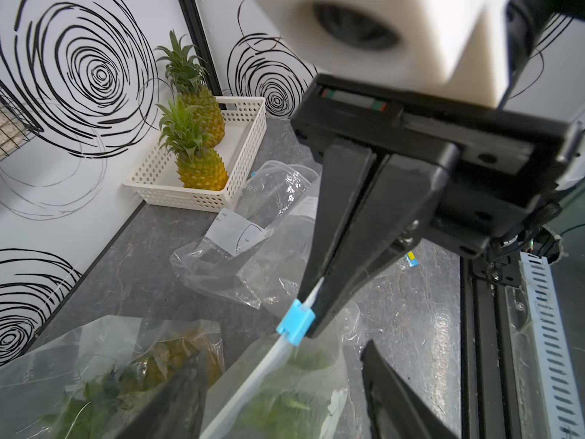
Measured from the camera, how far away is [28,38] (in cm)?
38.3

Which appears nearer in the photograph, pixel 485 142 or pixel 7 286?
pixel 485 142

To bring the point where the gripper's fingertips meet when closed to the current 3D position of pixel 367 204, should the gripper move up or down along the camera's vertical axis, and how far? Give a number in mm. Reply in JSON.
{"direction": "up", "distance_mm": 57}

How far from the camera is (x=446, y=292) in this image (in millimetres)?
428

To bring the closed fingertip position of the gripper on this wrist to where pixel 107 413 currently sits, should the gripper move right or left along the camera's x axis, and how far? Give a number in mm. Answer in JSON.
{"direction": "left", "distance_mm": 209}

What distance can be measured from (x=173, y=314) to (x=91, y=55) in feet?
1.642

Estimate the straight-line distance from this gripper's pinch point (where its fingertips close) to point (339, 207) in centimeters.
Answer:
6.1

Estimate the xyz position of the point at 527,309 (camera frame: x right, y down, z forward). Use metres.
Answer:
(0.371, 0.133, 0.401)

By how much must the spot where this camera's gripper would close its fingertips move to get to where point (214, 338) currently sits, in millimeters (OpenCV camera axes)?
(-104, 102, 238)

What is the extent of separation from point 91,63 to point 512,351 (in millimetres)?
868

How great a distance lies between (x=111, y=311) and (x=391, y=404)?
1.824 feet

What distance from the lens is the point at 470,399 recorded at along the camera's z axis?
1.139ft

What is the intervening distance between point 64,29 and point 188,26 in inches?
12.97

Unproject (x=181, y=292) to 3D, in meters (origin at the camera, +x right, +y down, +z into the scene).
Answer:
(-0.218, 0.134, 0.468)

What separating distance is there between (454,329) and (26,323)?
30.45 inches

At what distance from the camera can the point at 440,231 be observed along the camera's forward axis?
0.414ft

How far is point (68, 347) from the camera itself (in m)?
0.275

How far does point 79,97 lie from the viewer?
467 millimetres

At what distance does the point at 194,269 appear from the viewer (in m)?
0.425

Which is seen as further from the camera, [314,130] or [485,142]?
[314,130]

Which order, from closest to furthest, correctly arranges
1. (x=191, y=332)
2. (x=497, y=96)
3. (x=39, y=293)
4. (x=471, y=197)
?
(x=497, y=96) → (x=471, y=197) → (x=191, y=332) → (x=39, y=293)

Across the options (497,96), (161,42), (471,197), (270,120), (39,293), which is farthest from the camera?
(270,120)

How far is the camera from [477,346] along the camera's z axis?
1.257ft

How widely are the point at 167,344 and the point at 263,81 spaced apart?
70.4 centimetres

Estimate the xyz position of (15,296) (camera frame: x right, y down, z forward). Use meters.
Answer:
(-0.513, 0.133, 0.430)

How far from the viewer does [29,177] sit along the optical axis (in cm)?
41.8

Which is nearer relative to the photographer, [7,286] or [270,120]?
[7,286]
